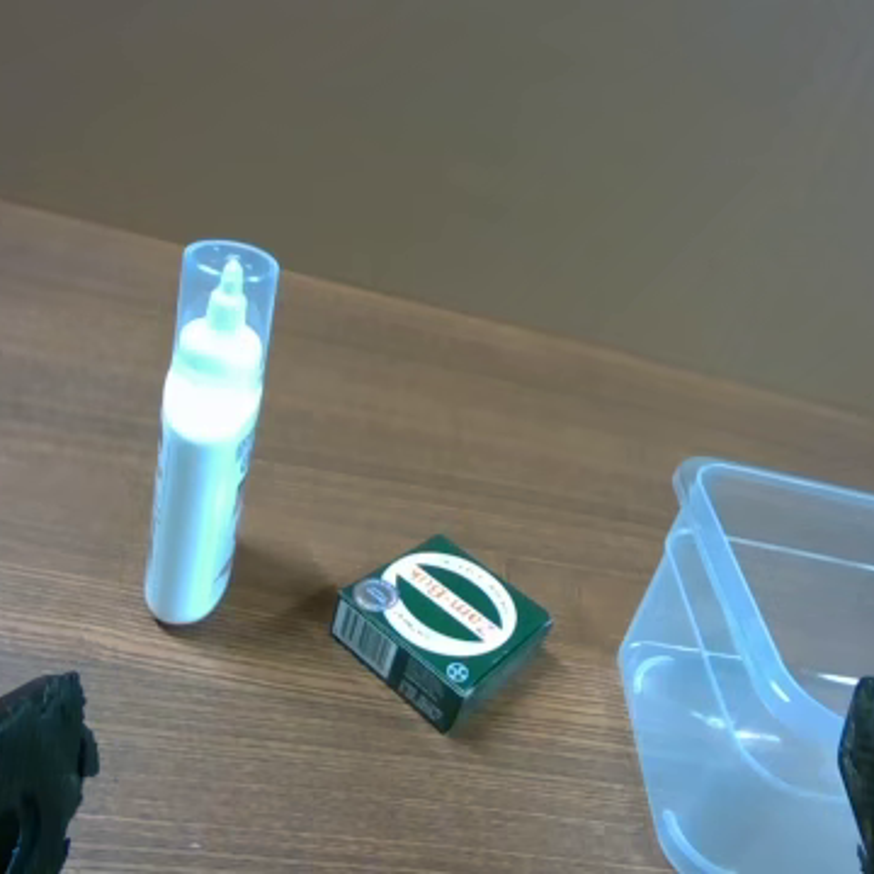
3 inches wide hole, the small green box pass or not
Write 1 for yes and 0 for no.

1

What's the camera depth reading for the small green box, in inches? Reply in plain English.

It's 11.7 inches away.

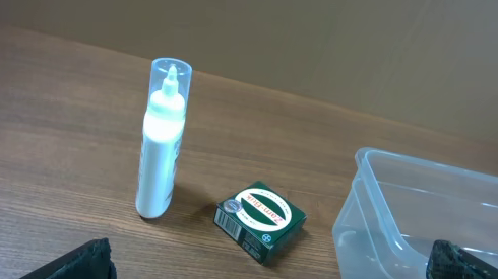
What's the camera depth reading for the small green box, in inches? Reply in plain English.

It's 11.7 inches away.

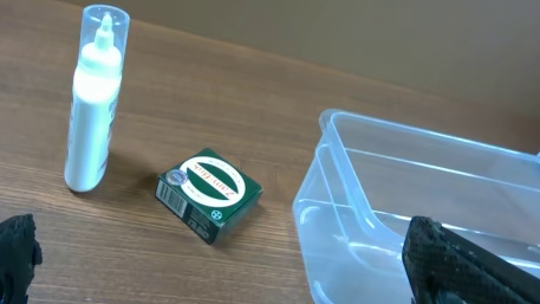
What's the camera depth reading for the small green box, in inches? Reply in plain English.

It's 11.7 inches away.

